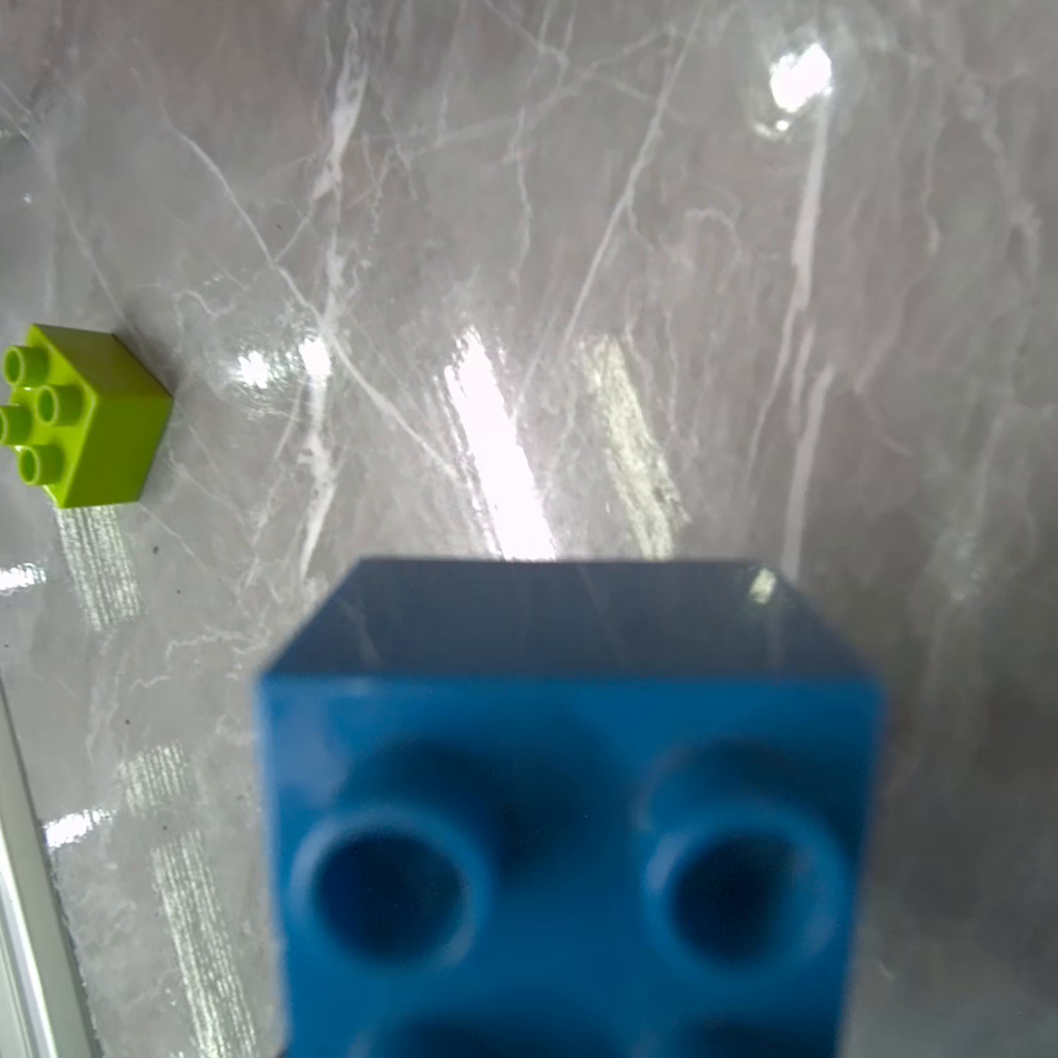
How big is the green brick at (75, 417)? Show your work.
True size ~ 4.1 cm
Opposite edges: (50, 494), (104, 332)
Size in the image = sqrt((104 - 50)**2 + (494 - 332)**2) = 171 px
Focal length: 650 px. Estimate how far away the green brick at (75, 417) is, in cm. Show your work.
Distance from the camera = focal length * true size / size in the image = 650 * 4.1 / 171 = 15.6 cm
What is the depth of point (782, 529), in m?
0.105
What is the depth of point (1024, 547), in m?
0.091
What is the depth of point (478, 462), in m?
0.129
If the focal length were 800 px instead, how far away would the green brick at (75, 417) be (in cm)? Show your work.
Distance from the camera = focal length * true size / size in the image = 800 * 4.1 / 171 = 19.2 cm
